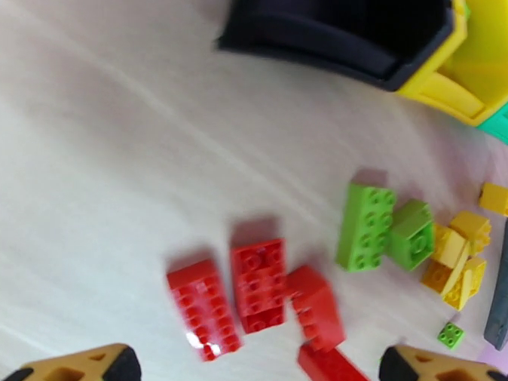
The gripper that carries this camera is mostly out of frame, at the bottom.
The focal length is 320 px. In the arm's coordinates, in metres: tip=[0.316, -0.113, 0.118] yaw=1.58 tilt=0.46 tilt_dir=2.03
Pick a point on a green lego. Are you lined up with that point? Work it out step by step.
Green lego: at (368, 207)
Where the gripper would land: (184, 242)
Gap right in the image ≈ 0.122 m
Gap up in the image ≈ 0.014 m
Image right, in the arm's axes = (cos(yaw), sin(yaw)) = (cos(1.58), sin(1.58)) = (-0.009, 1.000)
Image up, in the arm's axes = (-sin(yaw), cos(yaw)) = (-1.000, -0.009)
Move = gap right * image right + gap up * image up = 0.122 * (-0.009, 1.000) + 0.014 * (-1.000, -0.009) = (-0.015, 0.122) m
Target = tip + move = (0.316, -0.113) + (-0.015, 0.122) = (0.301, 0.009) m
Distance to move = sqrt((-0.015)^2 + 0.122^2) = 0.123 m
Lined up (within 0.02 m)? 0.123 >= 0.02, so no
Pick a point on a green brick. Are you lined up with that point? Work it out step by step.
Green brick: at (450, 335)
Where the gripper would land: (184, 242)
Gap right in the image ≈ 0.334 m
Gap up in the image ≈ -0.194 m
Image right, in the arm's axes = (cos(yaw), sin(yaw)) = (cos(1.58), sin(1.58)) = (-0.009, 1.000)
Image up, in the arm's axes = (-sin(yaw), cos(yaw)) = (-1.000, -0.009)
Move = gap right * image right + gap up * image up = 0.334 * (-0.009, 1.000) + (-0.194) * (-1.000, -0.009) = (0.191, 0.336) m
Target = tip + move = (0.316, -0.113) + (0.191, 0.336) = (0.507, 0.223) m
Distance to move = sqrt(0.191^2 + 0.336^2) = 0.386 m
Lined up (within 0.02 m)? 0.386 >= 0.02, so no
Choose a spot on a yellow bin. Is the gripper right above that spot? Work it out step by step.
Yellow bin: at (471, 77)
Where the gripper would land: (184, 242)
Gap right in the image ≈ 0.247 m
Gap up in the image ≈ 0.128 m
Image right, in the arm's axes = (cos(yaw), sin(yaw)) = (cos(1.58), sin(1.58)) = (-0.009, 1.000)
Image up, in the arm's axes = (-sin(yaw), cos(yaw)) = (-1.000, -0.009)
Move = gap right * image right + gap up * image up = 0.247 * (-0.009, 1.000) + 0.128 * (-1.000, -0.009) = (-0.130, 0.246) m
Target = tip + move = (0.316, -0.113) + (-0.130, 0.246) = (0.186, 0.133) m
Distance to move = sqrt((-0.130)^2 + 0.246^2) = 0.278 m
Lined up (within 0.02 m)? 0.278 >= 0.02, so no
